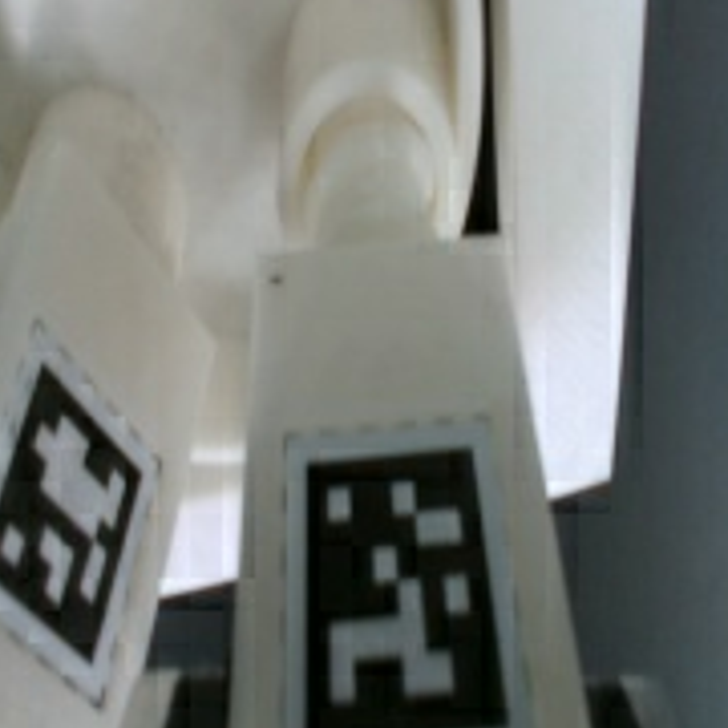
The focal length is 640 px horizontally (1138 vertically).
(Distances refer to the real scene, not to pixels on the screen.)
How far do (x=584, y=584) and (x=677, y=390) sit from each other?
5.7 centimetres

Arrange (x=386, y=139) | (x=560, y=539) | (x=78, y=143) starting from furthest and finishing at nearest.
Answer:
(x=560, y=539)
(x=78, y=143)
(x=386, y=139)

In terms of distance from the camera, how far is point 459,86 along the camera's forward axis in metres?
0.105

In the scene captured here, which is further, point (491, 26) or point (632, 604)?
point (632, 604)

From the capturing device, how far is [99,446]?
105 millimetres

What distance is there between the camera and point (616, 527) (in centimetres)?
21.0

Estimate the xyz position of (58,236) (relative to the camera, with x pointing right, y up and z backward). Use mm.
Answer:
(-49, 12, -103)

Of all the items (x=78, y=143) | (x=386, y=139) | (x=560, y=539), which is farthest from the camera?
(x=560, y=539)

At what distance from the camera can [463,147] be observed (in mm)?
107

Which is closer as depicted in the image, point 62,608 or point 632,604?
point 62,608

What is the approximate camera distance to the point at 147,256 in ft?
0.383

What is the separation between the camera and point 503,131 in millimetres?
114

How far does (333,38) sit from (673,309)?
4.49 inches

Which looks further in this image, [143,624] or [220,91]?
[220,91]

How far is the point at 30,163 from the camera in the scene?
0.113 metres

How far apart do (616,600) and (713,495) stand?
40 mm

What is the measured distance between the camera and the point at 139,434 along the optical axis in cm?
11.2

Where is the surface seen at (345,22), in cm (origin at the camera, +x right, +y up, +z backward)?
(-0.3, 3.0, -10.0)

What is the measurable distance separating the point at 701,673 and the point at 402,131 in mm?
218

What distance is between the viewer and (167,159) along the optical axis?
131mm

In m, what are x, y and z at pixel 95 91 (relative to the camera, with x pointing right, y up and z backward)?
(-0.052, 0.030, -0.124)
